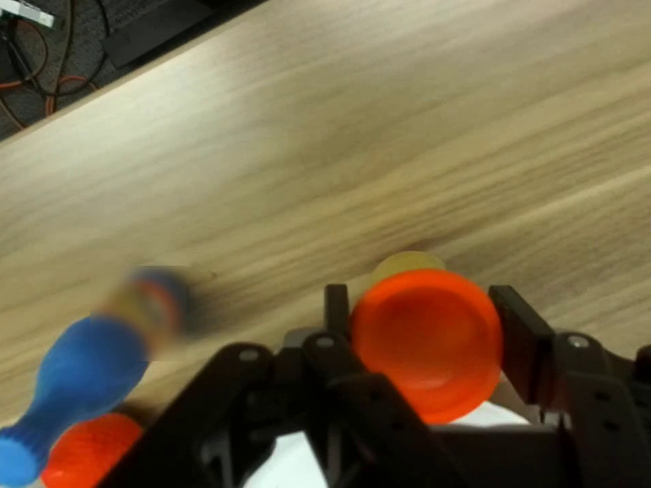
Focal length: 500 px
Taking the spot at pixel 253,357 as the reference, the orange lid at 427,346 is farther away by 4 cm.
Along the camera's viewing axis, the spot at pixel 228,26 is 20 cm out.
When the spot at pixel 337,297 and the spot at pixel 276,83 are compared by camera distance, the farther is the spot at pixel 276,83.
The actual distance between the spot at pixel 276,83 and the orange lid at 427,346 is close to 12 cm.
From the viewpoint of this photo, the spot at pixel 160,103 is 21 cm away.
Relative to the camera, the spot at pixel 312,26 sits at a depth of 20 cm.
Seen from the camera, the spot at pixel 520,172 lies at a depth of 21 cm.
